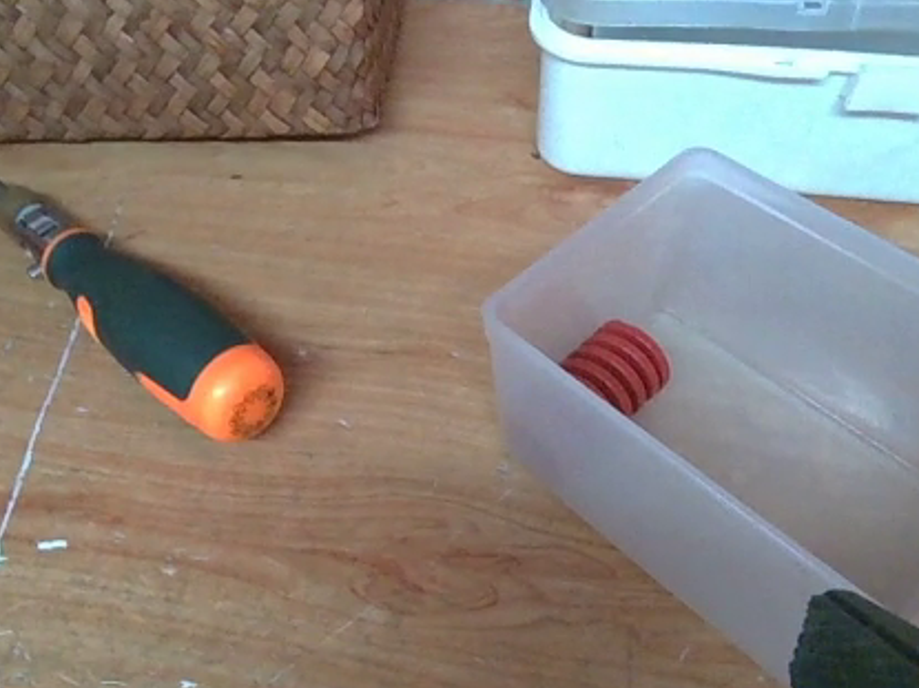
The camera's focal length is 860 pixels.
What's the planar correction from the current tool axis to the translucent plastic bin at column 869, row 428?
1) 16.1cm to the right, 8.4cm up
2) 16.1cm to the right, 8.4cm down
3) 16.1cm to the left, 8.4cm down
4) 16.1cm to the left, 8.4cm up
2)
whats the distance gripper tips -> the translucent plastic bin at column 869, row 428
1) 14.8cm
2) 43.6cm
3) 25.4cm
3)
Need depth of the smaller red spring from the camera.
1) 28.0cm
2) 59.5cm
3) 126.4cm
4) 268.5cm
1)
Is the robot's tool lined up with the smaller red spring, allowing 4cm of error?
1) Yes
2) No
2)
